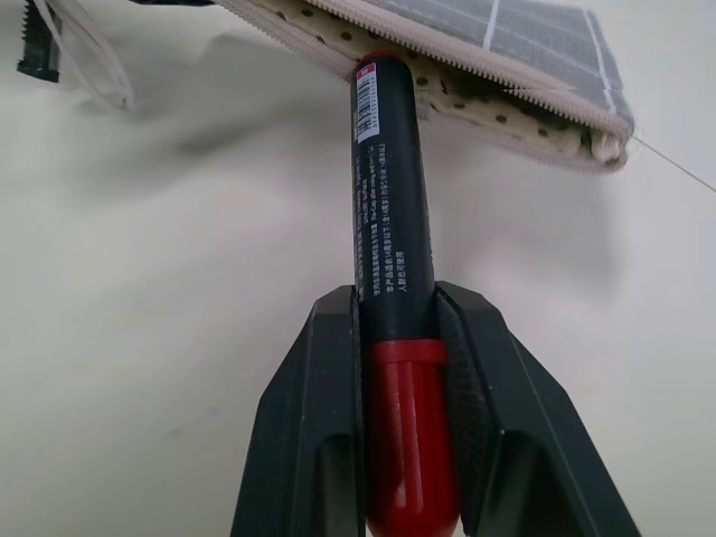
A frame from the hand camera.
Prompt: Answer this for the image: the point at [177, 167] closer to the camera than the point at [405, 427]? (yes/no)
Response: No

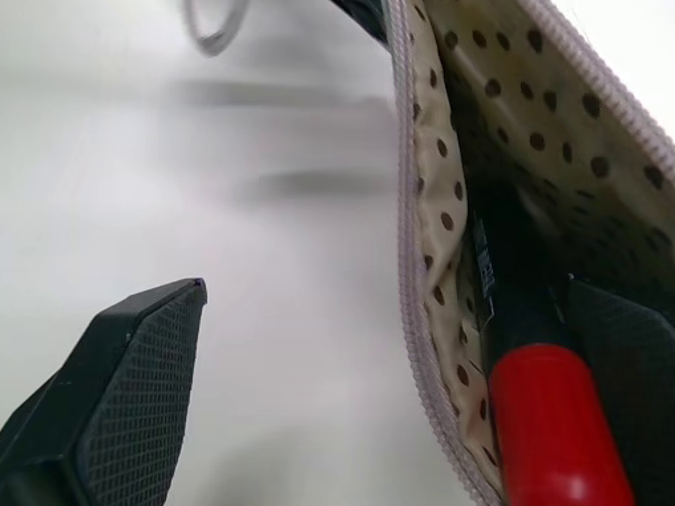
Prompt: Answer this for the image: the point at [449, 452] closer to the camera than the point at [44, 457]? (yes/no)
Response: No

